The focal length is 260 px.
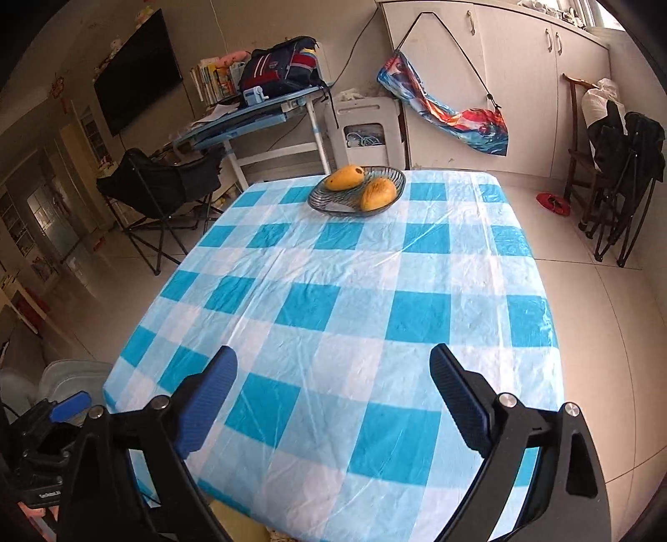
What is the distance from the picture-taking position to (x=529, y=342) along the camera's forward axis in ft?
0.53

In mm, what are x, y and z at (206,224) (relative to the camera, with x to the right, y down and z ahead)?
(-606, -264, 1103)

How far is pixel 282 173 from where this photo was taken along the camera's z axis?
1.55m

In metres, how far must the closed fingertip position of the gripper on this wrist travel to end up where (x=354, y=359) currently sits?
0.08

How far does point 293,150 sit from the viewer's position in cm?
128.9

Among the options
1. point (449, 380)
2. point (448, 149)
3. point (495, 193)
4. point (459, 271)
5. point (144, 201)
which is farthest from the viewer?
point (448, 149)

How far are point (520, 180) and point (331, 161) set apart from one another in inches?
40.98

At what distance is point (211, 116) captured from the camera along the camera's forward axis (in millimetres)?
1026

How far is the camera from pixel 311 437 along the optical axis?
0.16 m

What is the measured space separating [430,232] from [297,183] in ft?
0.94

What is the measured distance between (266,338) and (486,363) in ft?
0.64

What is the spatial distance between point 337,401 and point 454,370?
0.384ft

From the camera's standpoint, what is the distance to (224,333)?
0.825 feet

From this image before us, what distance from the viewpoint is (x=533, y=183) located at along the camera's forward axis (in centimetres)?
96.4

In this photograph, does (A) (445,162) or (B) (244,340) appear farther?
(A) (445,162)

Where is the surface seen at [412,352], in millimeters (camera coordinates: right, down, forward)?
(64, 58, 193)

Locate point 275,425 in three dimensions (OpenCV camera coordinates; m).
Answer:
(-0.045, 0.113, 0.173)

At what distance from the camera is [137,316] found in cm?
103.4

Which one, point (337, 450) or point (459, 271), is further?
point (459, 271)

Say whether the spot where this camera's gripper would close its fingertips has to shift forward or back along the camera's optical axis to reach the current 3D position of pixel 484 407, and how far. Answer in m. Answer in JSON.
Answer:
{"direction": "back", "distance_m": 0.065}

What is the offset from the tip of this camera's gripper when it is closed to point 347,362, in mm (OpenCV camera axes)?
(10, 31, 71)

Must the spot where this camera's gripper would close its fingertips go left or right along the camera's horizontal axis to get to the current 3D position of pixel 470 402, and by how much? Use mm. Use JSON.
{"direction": "right", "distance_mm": 45}

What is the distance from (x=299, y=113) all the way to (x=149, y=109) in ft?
4.89

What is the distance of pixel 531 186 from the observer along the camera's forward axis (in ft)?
3.23

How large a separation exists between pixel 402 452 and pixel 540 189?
57.66 inches

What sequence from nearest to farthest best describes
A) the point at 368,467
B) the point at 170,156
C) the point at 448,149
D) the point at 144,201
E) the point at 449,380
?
the point at 449,380 → the point at 368,467 → the point at 144,201 → the point at 448,149 → the point at 170,156
